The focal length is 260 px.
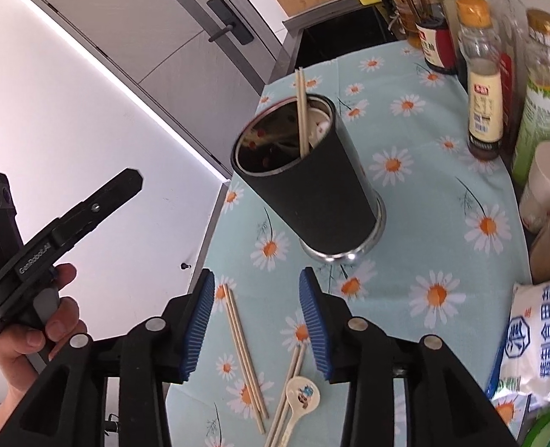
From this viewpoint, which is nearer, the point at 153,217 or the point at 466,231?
the point at 466,231

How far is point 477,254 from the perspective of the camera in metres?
0.214

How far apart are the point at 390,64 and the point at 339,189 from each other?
40.9 cm

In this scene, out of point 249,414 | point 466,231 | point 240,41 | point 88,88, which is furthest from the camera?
point 88,88

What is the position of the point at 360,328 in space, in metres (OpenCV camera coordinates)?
(0.028, 0.034, 0.078)

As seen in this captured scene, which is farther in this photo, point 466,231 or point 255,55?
point 255,55

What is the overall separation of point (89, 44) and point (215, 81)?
32.58 inches

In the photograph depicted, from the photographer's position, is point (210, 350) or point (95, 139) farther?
point (95, 139)

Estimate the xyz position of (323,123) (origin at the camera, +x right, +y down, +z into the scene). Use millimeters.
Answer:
(46, -91, 227)

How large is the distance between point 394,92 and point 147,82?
139.4 cm

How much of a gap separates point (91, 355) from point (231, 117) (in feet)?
5.039

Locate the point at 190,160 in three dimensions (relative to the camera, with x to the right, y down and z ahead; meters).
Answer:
(-0.592, -0.440, 1.732)

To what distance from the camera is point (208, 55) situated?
1.064 metres

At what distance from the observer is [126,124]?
130.6cm

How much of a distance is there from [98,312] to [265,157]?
1367mm

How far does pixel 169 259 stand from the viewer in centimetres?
154.4

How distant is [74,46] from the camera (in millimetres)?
921

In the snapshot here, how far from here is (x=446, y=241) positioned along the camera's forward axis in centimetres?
24.2

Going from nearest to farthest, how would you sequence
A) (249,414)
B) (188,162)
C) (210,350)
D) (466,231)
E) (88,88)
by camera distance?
(466,231)
(249,414)
(210,350)
(88,88)
(188,162)

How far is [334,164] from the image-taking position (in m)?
0.200

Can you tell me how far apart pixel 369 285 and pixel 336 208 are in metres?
0.103

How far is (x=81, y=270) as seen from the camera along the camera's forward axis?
3.491 feet

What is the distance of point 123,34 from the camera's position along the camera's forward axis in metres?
0.922
